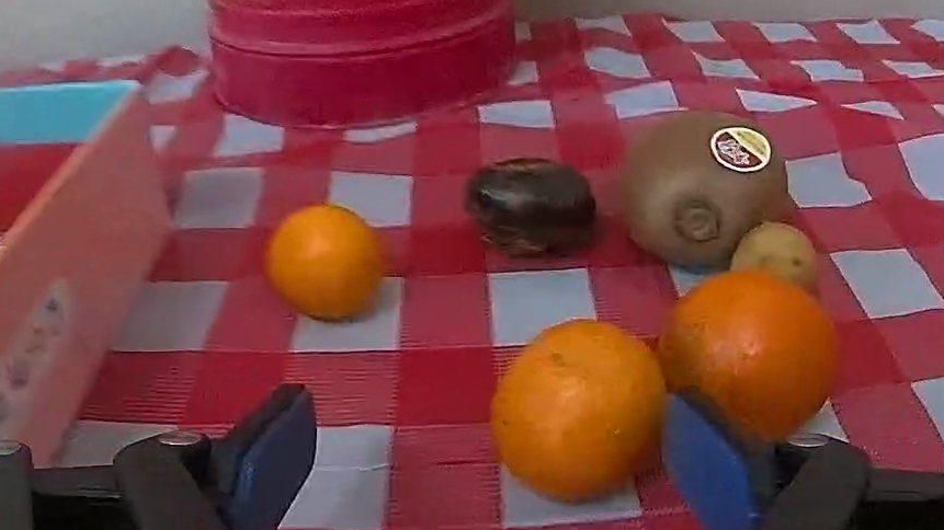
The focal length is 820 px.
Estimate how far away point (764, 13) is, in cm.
48.7
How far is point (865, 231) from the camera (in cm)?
26.3
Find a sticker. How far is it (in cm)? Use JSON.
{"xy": [742, 151], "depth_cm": 23.2}
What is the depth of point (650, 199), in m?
0.234
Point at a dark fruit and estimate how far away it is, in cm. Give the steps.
Pixel: (530, 205)
Endpoints: (466, 207), (595, 207)
Size in pixels = 595 - 466 = 129 px
Actual size: about 4.0 cm
Depth = focal length * actual size / size in pixels = 820 * 4.0 / 129 = 25.4 cm
